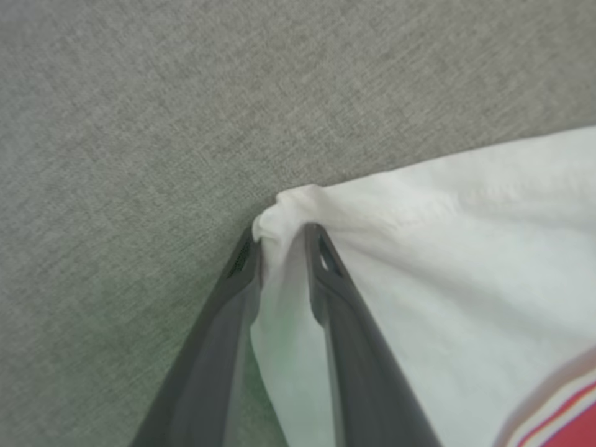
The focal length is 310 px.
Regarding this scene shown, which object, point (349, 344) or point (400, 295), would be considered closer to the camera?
point (349, 344)

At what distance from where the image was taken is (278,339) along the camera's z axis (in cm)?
9.7

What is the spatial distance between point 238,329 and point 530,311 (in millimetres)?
92

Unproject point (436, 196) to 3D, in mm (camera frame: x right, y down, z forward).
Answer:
(41, -8, 94)

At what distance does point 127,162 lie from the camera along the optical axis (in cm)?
8.7

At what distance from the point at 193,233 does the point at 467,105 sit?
0.298 ft

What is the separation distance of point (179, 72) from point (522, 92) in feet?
0.336

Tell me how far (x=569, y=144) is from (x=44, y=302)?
0.171 metres

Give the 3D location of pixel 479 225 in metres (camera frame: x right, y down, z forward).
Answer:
(0.056, 0.001, 0.097)

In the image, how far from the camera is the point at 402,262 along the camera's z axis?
96 mm

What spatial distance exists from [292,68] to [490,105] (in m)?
0.060

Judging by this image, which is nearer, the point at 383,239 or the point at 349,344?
the point at 349,344

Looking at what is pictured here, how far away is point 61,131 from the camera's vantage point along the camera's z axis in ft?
0.278

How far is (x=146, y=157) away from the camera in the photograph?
8.7cm

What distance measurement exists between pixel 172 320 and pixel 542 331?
117 mm

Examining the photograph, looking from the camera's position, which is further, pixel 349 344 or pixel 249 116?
pixel 249 116

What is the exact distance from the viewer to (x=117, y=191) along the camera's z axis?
88 mm

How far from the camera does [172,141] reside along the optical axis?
3.42 inches

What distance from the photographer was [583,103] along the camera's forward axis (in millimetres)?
95

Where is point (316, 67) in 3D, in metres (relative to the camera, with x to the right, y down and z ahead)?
(0.006, -0.046, 0.087)

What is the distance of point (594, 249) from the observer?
0.097 metres
